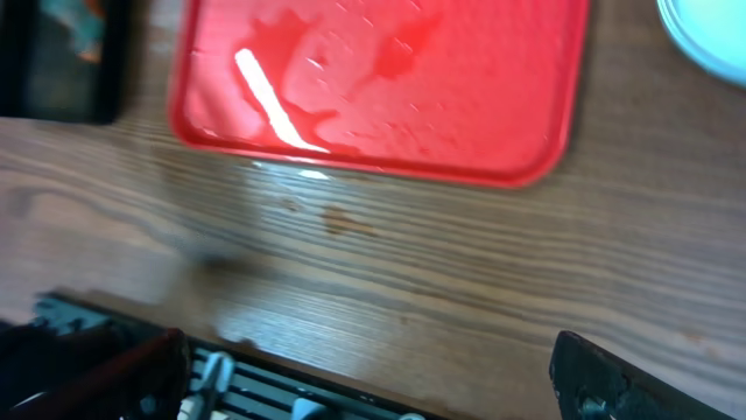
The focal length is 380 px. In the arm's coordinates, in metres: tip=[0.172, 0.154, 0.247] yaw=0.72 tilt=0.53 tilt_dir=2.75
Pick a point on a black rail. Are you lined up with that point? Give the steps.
Black rail: pixel (293, 391)
Going straight down, the gripper lands at: (444, 259)
Error right in the image ≈ -0.147 m
Error up in the image ≈ -0.133 m
Image right, in the arm's axes = (cos(yaw), sin(yaw)) = (cos(0.72), sin(0.72)) = (0.752, 0.659)
Image up, in the arm's axes = (-sin(yaw), cos(yaw)) = (-0.659, 0.752)
Move = error right · image right + error up · image up = -0.147 · (0.752, 0.659) + (-0.133) · (-0.659, 0.752) = (-0.023, -0.197) m
Goal = tip + move = (0.172, 0.154) + (-0.023, -0.197) = (0.149, -0.043) m
Distance to move = √((-0.023)² + (-0.197)²) = 0.198 m
Lined up (within 0.02 m)? 0.198 ≥ 0.02, so no
